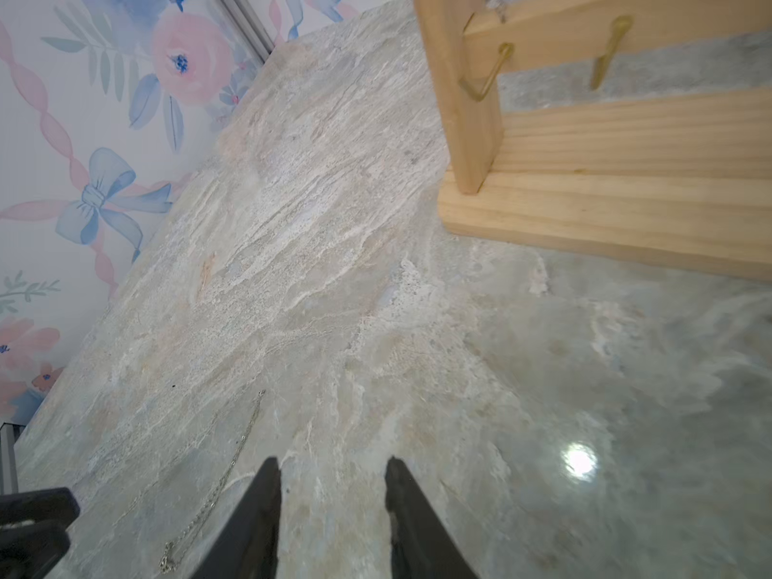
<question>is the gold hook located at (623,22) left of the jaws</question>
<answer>no</answer>
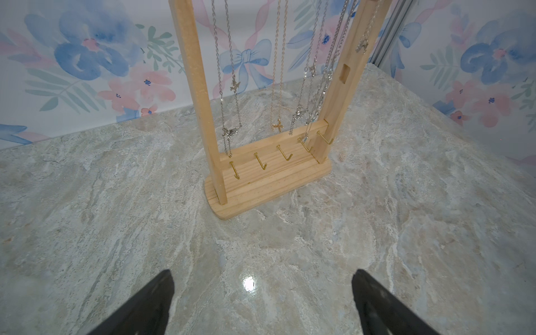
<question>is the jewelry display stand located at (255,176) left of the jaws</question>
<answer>yes</answer>
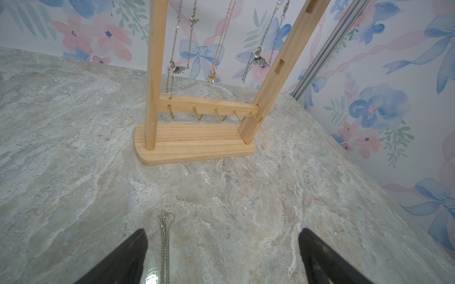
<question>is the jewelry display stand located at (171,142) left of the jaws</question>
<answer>yes</answer>
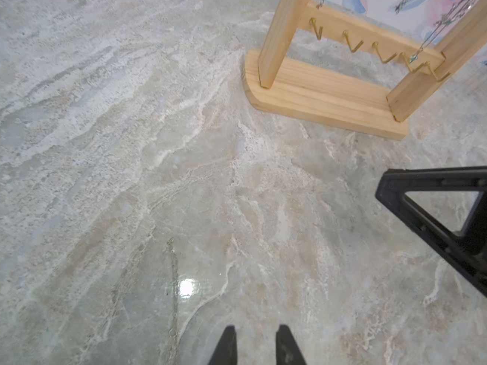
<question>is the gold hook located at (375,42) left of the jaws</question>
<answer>no</answer>
